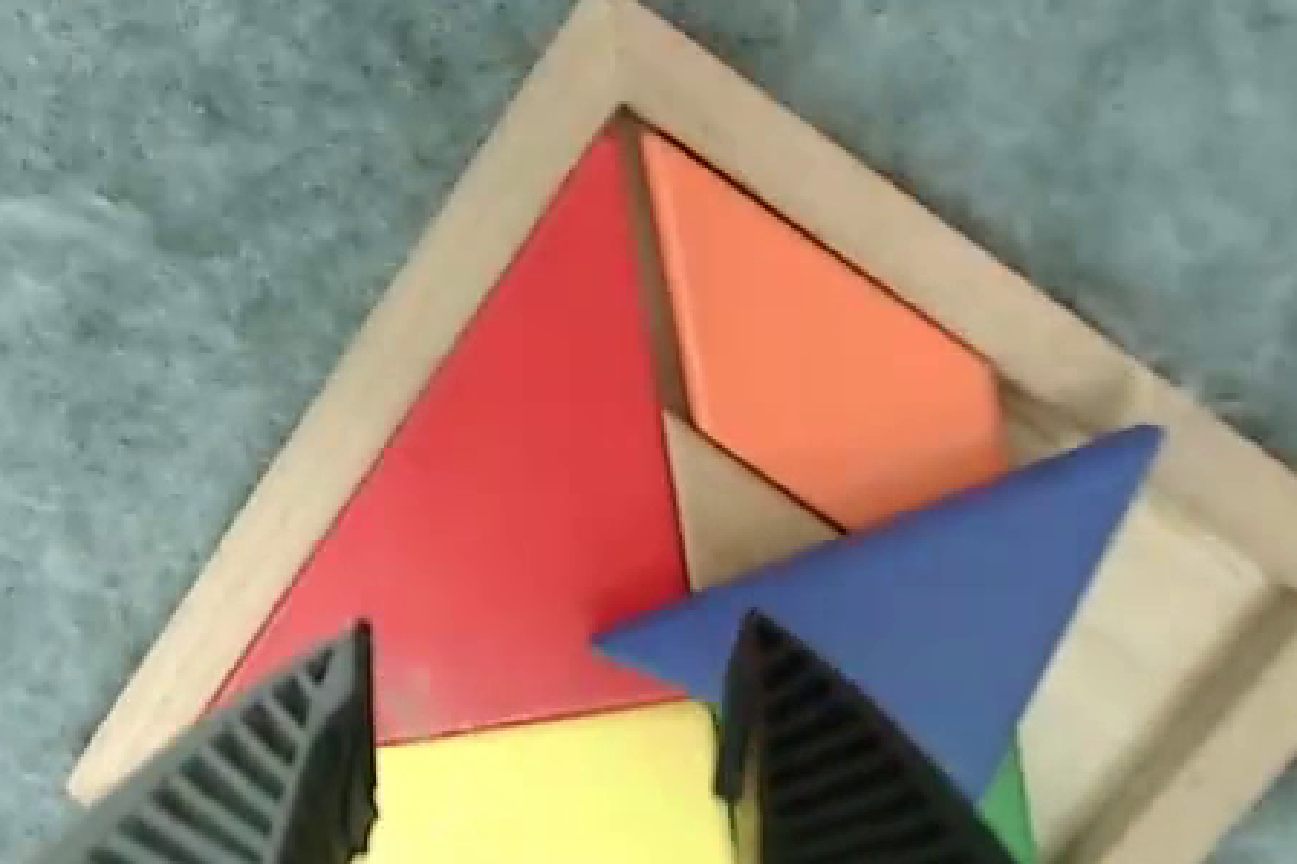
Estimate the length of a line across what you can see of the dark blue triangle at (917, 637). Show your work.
True size ≈ 3.2 cm
Edges: (877, 530), (978, 795)
Size in the image = √((978 − 877)² + (795 − 530)²) = 284 px
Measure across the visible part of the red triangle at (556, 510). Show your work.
True size ≈ 3.6 cm
Edges: (412, 412), (680, 594)
Size in the image = √((680 − 412)² + (594 − 412)²) = 324 px
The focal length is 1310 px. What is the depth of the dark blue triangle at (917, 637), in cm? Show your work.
Distance = focal length × true size / size in the image = 1310 × 3.2 / 284 = 14.8 cm
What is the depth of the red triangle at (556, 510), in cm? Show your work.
Distance = focal length × true size / size in the image = 1310 × 3.6 / 324 = 14.6 cm
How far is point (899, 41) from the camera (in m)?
0.135
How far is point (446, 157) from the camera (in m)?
0.143
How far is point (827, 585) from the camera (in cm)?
14.0
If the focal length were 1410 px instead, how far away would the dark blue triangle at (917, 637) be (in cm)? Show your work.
Distance = focal length × true size / size in the image = 1410 × 3.2 / 284 = 15.9 cm
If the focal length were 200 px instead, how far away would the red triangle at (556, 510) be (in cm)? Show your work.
Distance = focal length × true size / size in the image = 200 × 3.6 / 324 = 2.2 cm
